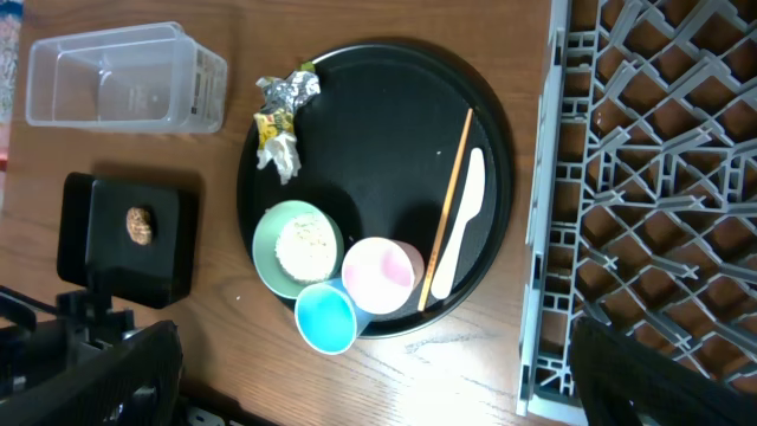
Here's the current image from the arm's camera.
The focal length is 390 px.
- In the approach direction, what's the distance between the fingertips and the pale green bowl seen at [285, 288]? Reply in plain English.
- 33.2 cm ahead.
- How far should you strafe to line up with the pale green bowl seen at [285, 288]? Reply in plain English.
- Should be 11.6 cm left.
- What's the fingertip-to-target distance if the target is the small pink cup seen at [382, 266]? Reply in plain English.
- Close to 29.2 cm.
- How much approach distance remains between the fingertips and the round black tray seen at [380, 124]? Reply in plain English.
- 40.9 cm along the approach axis.
